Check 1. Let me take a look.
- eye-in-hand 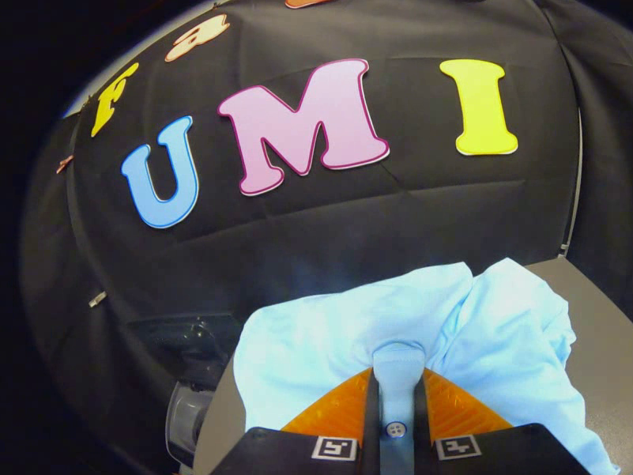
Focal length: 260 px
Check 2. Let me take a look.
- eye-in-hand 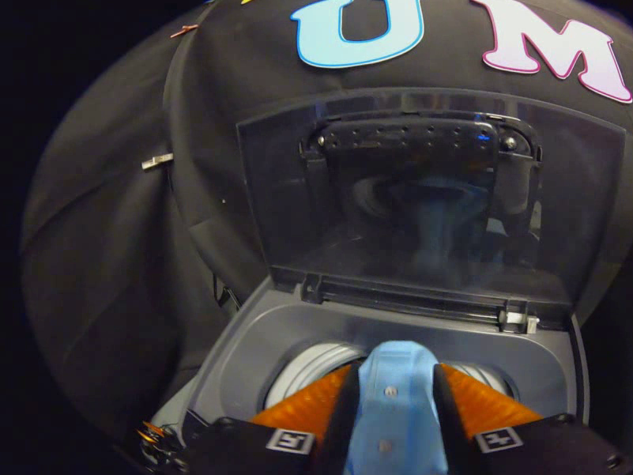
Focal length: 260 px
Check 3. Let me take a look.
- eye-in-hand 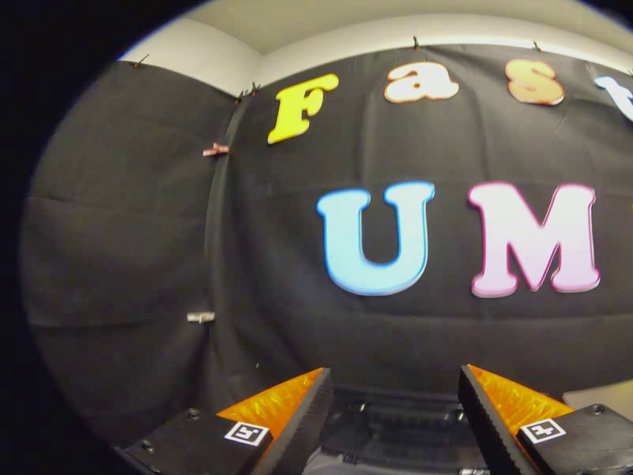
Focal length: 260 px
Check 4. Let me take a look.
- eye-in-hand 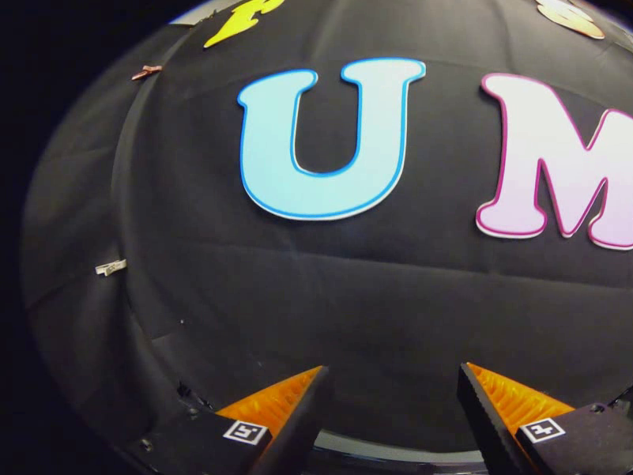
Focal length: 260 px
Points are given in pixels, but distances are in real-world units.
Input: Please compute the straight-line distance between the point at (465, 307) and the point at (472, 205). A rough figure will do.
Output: 18 cm
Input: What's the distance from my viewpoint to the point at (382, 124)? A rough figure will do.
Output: 34 cm
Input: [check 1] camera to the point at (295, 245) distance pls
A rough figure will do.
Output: 63 cm
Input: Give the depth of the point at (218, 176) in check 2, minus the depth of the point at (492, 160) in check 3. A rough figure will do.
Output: 23 cm
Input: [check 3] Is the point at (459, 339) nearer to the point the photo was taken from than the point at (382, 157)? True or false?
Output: true
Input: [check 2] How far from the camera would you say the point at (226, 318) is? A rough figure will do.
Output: 105 cm
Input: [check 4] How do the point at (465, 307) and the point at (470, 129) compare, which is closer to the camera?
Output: the point at (470, 129)
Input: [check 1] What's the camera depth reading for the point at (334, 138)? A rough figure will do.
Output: 51 cm
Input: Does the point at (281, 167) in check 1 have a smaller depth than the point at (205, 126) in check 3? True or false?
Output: true
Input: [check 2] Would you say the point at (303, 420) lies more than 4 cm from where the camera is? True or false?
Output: true
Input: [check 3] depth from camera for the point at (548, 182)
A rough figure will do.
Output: 43 cm
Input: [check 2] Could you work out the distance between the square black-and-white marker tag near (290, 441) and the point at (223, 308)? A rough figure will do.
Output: 108 cm
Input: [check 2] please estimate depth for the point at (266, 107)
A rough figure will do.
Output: 55 cm
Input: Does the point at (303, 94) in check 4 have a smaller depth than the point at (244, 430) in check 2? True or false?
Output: false
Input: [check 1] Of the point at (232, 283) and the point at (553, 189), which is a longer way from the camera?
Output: the point at (232, 283)
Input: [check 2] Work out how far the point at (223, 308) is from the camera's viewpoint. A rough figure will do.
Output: 102 cm
